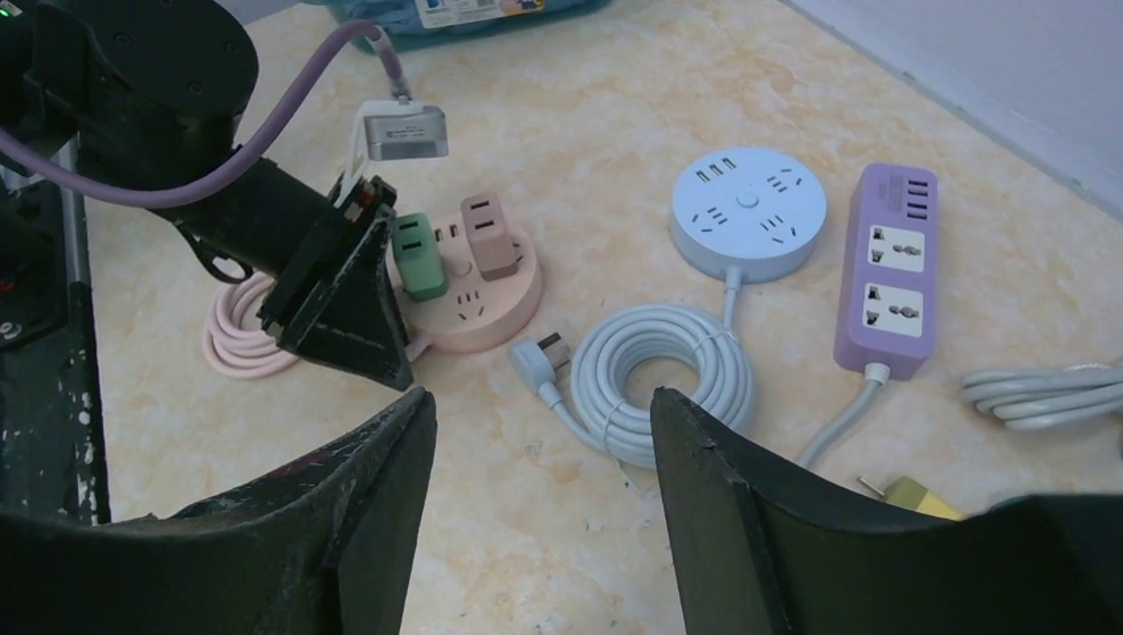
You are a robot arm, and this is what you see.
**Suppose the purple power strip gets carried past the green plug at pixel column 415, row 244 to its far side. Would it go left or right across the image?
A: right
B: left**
B

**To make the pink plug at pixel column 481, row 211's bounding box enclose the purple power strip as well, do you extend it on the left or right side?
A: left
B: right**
B

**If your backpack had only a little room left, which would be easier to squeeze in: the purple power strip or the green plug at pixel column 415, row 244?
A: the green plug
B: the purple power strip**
A

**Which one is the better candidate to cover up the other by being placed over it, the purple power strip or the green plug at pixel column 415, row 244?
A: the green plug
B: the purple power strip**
B

